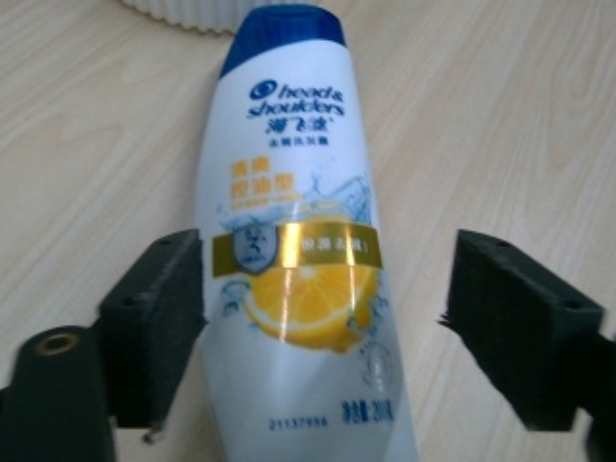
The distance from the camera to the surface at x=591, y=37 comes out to 24.3 centimeters.
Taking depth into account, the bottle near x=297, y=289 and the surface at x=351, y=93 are 7.7 centimeters apart.
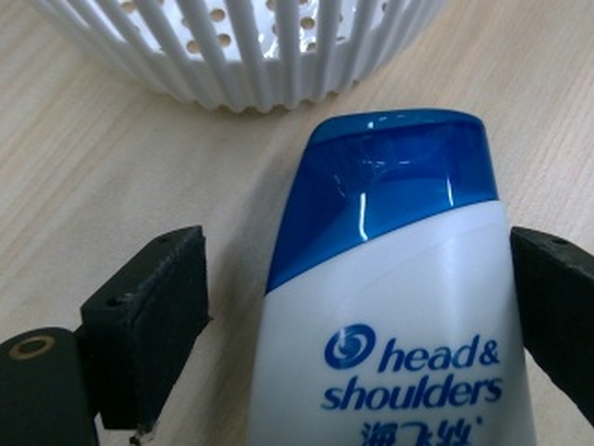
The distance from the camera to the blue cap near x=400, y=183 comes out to 7.9 centimeters.
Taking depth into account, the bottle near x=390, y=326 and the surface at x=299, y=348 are 1.8 centimeters apart.
